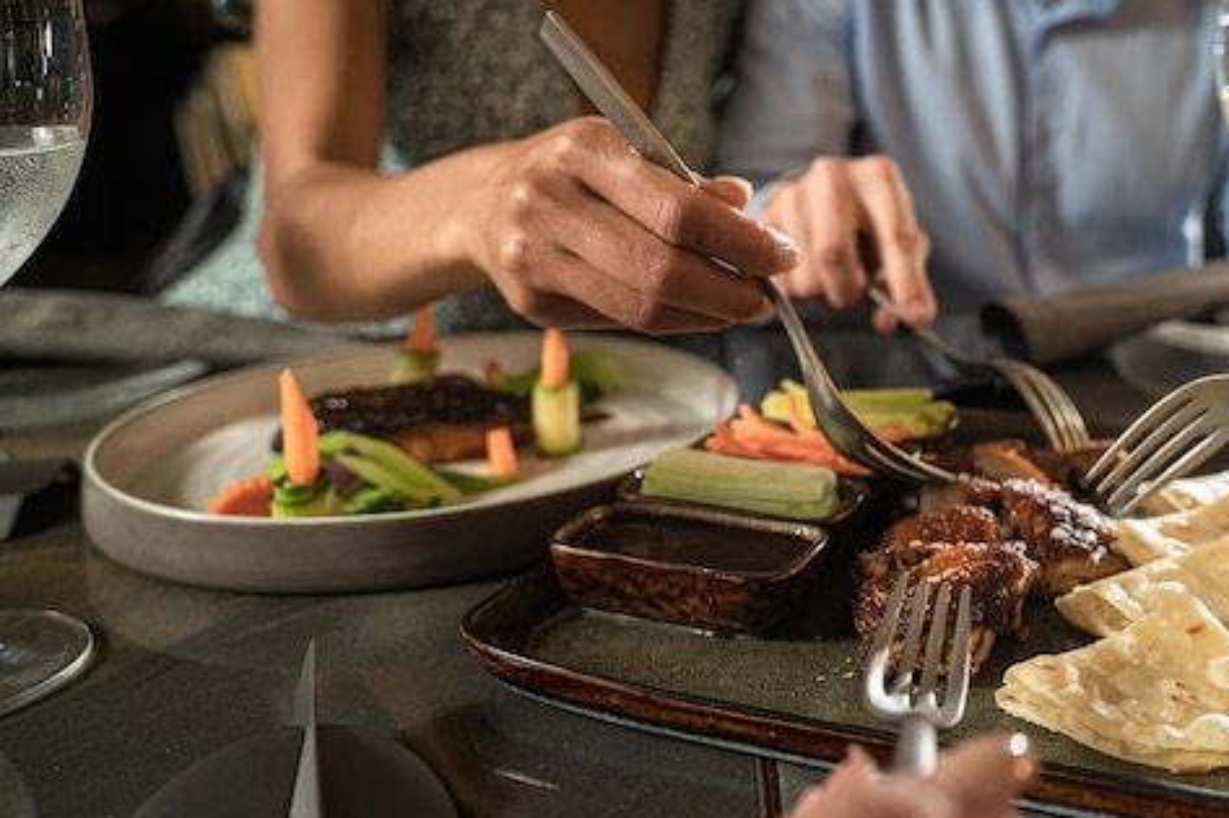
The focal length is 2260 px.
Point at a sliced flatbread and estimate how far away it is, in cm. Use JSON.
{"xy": [1167, 697], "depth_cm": 67.1}
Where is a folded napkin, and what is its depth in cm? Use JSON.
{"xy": [1144, 305], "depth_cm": 108.8}
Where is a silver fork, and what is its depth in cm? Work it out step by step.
Position in the image: (783, 307)
Endpoints: (549, 11), (902, 479)
Span in the image = √((902 − 549)² + (479 − 11)²) = 586 px
Actual span ≈ 20.6 cm
Distance from the camera = focal length × actual span / span in the image = 2260 × 20.6 / 586 = 79.4 cm
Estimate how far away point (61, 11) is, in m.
0.700
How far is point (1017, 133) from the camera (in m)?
1.457
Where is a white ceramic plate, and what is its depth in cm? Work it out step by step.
Position in the image: (383, 546)
Endpoints: (81, 515), (731, 411)
Span in the image = √((731 − 81)² + (515 − 411)²) = 658 px
Actual span ≈ 24.1 cm
Distance from the camera = focal length × actual span / span in the image = 2260 × 24.1 / 658 = 82.8 cm
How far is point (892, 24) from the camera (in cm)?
146.7
